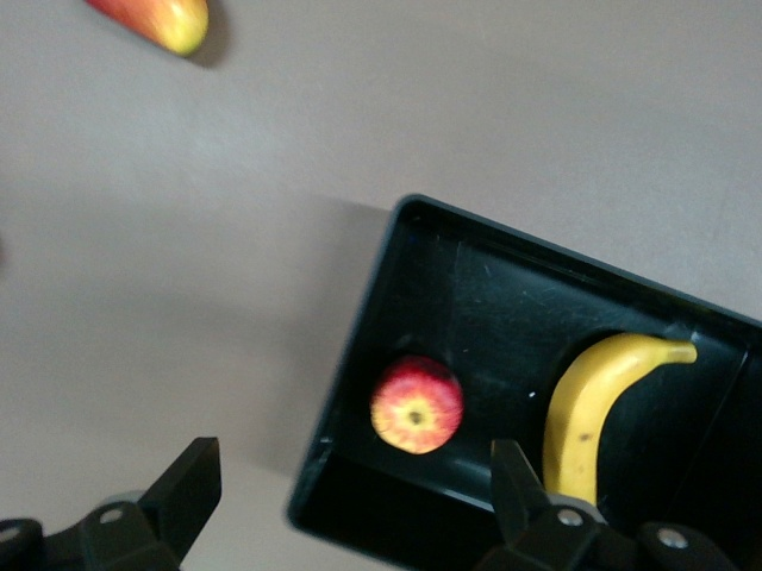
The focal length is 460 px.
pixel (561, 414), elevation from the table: 3.0 centimeters
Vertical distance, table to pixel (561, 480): 3.9 centimeters
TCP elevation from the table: 23.6 centimeters
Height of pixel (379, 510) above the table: 5.0 centimeters
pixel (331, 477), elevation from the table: 3.5 centimeters
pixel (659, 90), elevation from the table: 0.0 centimeters
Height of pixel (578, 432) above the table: 4.0 centimeters
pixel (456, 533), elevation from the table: 4.5 centimeters
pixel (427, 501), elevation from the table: 1.7 centimeters
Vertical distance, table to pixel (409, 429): 6.9 centimeters
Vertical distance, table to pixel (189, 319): 0.0 centimeters
